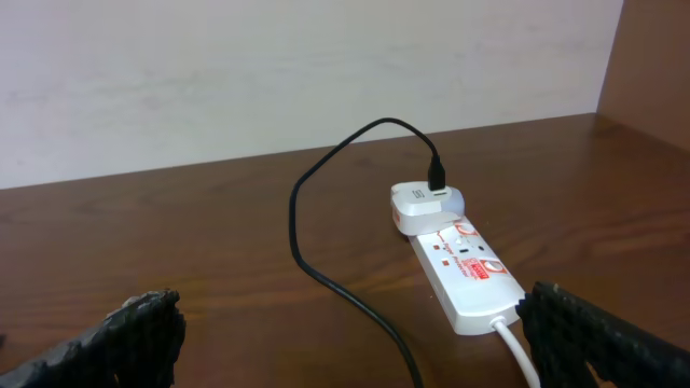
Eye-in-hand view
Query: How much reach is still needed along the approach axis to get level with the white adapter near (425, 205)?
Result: 22.9 cm.
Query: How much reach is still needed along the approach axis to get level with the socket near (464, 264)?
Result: 18.0 cm.
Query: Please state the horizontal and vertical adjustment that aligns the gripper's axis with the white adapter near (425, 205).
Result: 7.9 cm to the right; 7.9 cm down.
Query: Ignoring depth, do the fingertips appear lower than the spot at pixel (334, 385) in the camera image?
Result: No.
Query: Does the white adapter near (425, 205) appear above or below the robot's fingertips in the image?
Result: Above.
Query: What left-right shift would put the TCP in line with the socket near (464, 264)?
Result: 10.6 cm to the right.
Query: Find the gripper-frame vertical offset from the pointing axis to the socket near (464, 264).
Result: 11.3 cm down.
